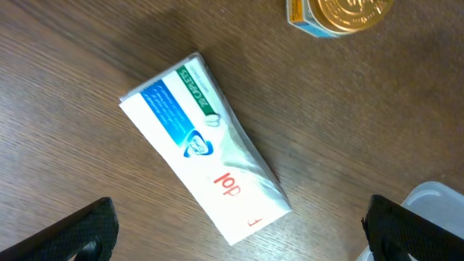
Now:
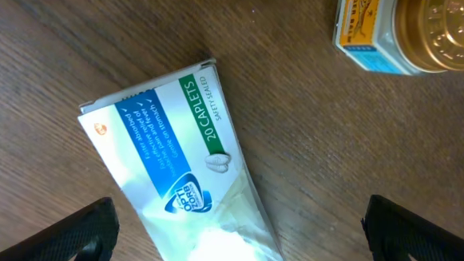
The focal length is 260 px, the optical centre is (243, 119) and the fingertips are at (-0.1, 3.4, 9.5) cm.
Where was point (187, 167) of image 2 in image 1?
[192, 126]
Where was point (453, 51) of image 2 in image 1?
[349, 18]
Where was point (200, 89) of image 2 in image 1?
[191, 74]
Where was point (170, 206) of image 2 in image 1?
[186, 153]
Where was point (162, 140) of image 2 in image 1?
[173, 110]
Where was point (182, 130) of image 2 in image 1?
[184, 102]
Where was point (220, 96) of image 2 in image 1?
[205, 76]
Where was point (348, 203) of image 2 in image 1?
[327, 142]
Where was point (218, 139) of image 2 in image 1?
[209, 105]
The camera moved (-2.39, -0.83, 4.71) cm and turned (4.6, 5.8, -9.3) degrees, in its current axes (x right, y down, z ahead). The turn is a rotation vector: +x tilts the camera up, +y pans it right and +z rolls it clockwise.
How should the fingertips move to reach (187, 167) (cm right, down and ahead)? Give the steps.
In image 1: (192, 126)
Lens distortion: small
Corrected for the turn = (192, 126) rotated by (-4.6, -5.8, 9.3) degrees = (162, 137)
Parallax in y = 137 - 167 = -30 px
Pixels from centre = 137 - 119 = 18 px
Depth = (focal length * move down - pixels from centre * move ahead) / parallax = (260 * (-0.83) - 18 * 4.71) / (-30) = (-215.8 - 84.78) / (-30) = -300.58 / (-30) = 10.0 cm
Right of the camera = (x - centre x) * depth / focal length = (187 - 243) * 10.0 / 260 = -2.2 cm
Down from the camera = (y - centre y) * depth / focal length = (167 - 119) * 10.0 / 260 = 1.8 cm
From the fingertips = (right, down, depth) - fingertips = (-2.2, 1.8, 10.0) - (-0.1, 3.4, 9.5) = (-2.1, -1.6, 0.5) cm
If I closed now, would that point be between the fingertips? maybe
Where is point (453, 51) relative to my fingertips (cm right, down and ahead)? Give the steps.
In image 1: (349, 18)
Lens distortion: small
Corrected for the turn = (349, 18) rotated by (-4.6, -5.8, 9.3) degrees = (330, 60)
Parallax in x = 330 - 453 = -123 px
Pixels from centre = 330 - 243 = 87 px
Depth = (focal length * move right - pixels from centre * move ahead) / parallax = (260 * (-2.39) - 87 * 4.71) / (-123) = (-621.4 - 409.77) / (-123) = -1031.17 / (-123) = 8.4 cm
Right of the camera = (x - centre x) * depth / focal length = (453 - 243) * 8.4 / 260 = 6.8 cm
Down from the camera = (y - centre y) * depth / focal length = (51 - 119) * 8.4 / 260 = -2.2 cm
From the fingertips = (right, down, depth) - fingertips = (6.8, -2.2, 8.4) - (-0.1, 3.4, 9.5) = (6.9, -5.6, -1.1) cm
If I closed now, would that point be between the fingertips? no
